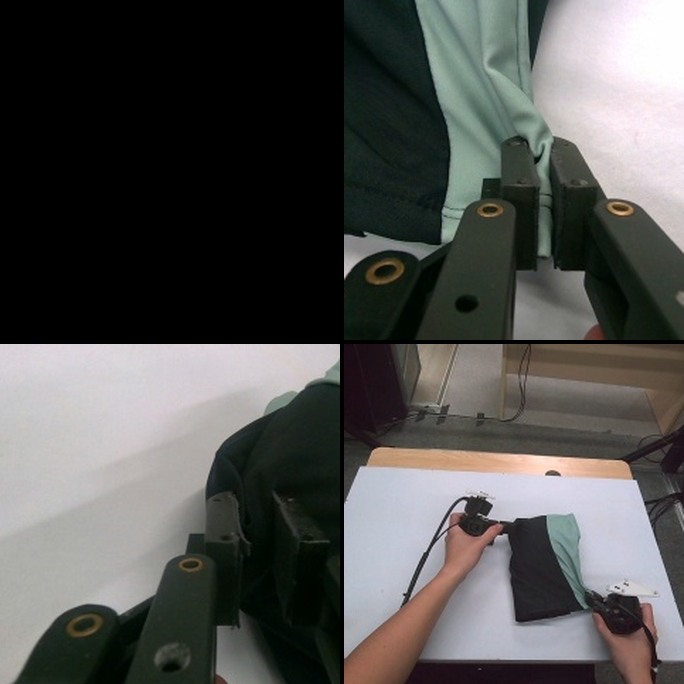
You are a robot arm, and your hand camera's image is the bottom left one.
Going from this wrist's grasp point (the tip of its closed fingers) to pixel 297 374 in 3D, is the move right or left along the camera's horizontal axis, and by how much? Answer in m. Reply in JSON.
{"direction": "right", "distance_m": 0.091}

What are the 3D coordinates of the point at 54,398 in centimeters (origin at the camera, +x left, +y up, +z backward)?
(5.6, 5.7, -16.2)

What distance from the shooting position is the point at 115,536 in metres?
0.140

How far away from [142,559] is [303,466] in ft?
0.259

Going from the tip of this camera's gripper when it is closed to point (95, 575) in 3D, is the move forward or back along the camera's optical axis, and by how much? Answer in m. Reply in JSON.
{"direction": "forward", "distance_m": 0.022}

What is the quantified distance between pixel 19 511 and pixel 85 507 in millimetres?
25

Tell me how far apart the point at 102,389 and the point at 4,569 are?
0.351 feet

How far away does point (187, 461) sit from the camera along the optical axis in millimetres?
176

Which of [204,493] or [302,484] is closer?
[302,484]

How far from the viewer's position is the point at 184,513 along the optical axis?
0.159 m

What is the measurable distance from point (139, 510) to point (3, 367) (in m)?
0.094

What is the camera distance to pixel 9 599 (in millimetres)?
116

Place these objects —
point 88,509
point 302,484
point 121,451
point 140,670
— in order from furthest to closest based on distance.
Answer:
point 121,451 > point 88,509 > point 302,484 > point 140,670

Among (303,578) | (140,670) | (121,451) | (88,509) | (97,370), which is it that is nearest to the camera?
(140,670)

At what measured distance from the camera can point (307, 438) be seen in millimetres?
117

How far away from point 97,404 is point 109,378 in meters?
0.024

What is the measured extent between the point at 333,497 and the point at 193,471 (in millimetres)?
86

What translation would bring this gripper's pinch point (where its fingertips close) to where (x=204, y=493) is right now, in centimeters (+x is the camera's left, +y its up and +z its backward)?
(0.9, 1.3, -6.1)

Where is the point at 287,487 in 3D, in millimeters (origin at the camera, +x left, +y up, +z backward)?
(-43, 10, -108)

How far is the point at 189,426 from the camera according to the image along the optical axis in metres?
0.190

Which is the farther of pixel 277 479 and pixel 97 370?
pixel 97 370

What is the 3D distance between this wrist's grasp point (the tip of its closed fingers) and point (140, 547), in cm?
5.5

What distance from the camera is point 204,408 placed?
20.3 cm

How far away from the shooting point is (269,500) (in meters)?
0.105

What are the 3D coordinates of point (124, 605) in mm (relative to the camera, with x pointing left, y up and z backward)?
(18, -37, -128)

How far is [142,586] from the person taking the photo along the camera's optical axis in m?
0.134

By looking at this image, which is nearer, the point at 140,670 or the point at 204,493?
the point at 140,670
